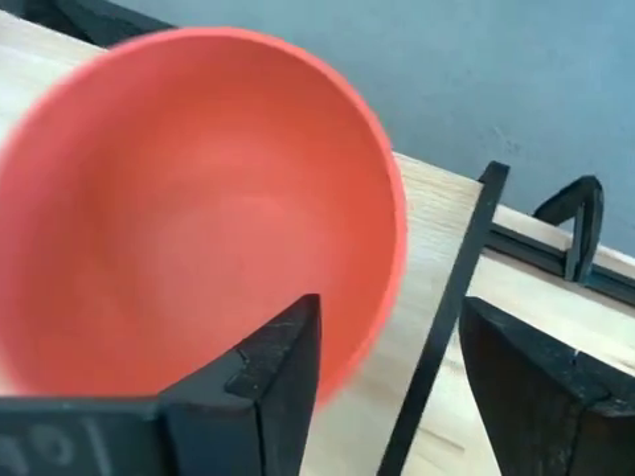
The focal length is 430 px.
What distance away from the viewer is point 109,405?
0.123 feet

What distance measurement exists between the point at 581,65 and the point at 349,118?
1.424 meters

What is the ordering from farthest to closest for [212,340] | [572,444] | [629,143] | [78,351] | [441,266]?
[629,143] > [441,266] > [212,340] > [78,351] > [572,444]

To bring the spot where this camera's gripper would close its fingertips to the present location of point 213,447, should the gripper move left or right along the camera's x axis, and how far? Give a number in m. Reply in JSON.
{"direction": "left", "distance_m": 0.031}

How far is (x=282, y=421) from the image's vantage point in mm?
72

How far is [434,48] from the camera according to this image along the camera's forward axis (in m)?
1.303

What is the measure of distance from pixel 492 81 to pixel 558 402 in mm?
1389

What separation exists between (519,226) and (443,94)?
1.002 metres

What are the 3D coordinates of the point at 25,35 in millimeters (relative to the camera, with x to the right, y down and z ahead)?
(-199, -140, 312)

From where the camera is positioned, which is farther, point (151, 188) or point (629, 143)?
point (629, 143)

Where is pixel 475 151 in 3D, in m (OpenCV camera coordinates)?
(0.459, -0.251, 1.210)

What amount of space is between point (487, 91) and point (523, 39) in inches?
8.71

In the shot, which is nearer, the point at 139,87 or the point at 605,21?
the point at 139,87

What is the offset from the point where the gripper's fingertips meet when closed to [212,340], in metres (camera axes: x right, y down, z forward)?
(-0.067, 0.027, 0.088)

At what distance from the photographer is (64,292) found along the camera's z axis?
0.176m

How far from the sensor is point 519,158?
1.192 metres

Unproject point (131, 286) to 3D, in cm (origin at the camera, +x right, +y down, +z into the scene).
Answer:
(-8.1, 2.1, 19.7)

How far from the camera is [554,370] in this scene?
2.49 inches

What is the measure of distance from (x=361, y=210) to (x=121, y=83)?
0.105 meters

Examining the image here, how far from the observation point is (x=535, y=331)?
3.14 inches

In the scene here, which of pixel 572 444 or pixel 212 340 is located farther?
pixel 212 340

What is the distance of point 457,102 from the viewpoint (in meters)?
1.253

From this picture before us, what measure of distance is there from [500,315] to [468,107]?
1.294m

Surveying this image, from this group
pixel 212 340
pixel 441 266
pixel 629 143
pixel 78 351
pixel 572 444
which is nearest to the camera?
pixel 572 444

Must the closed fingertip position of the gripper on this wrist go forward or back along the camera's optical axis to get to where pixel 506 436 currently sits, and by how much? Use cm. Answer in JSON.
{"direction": "back", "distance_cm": 3.0}

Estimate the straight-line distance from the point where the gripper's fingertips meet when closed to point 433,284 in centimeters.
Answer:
13.5

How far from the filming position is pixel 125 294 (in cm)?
19.4
